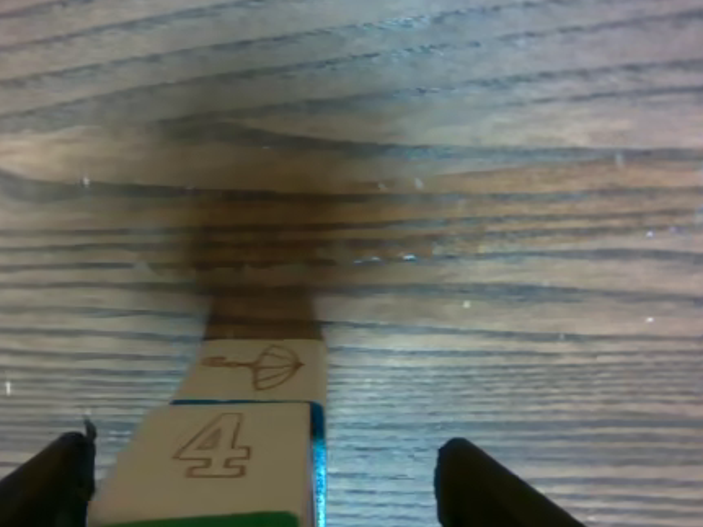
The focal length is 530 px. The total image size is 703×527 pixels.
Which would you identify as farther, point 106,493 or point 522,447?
point 522,447

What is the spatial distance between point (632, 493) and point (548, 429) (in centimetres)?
2.8

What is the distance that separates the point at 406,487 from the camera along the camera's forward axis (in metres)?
0.137

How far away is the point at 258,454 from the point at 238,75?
3.03 inches

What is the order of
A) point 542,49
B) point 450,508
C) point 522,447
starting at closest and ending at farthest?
point 450,508
point 542,49
point 522,447

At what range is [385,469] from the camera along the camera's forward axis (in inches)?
5.33

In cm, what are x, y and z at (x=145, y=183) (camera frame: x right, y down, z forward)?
(-4.7, -1.8, 11.5)

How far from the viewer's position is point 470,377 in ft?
0.428

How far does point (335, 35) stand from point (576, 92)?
51 mm

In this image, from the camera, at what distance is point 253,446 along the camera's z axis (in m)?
0.082

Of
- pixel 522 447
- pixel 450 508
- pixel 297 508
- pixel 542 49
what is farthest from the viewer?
pixel 522 447

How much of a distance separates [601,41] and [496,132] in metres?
0.026

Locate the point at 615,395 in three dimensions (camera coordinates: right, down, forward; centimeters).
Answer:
(6.2, 3.1, 13.4)

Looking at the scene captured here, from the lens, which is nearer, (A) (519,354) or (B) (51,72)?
(B) (51,72)

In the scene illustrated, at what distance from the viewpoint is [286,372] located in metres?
0.109

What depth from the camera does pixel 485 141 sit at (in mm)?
118

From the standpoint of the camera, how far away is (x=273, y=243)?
12.0 centimetres

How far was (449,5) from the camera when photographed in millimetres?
111

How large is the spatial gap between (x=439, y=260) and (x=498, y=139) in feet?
0.094

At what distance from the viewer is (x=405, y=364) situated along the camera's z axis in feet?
0.423

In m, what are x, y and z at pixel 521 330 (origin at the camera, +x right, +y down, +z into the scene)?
(0.038, 0.016, 0.128)

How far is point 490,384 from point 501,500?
60 mm

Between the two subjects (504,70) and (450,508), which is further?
(504,70)
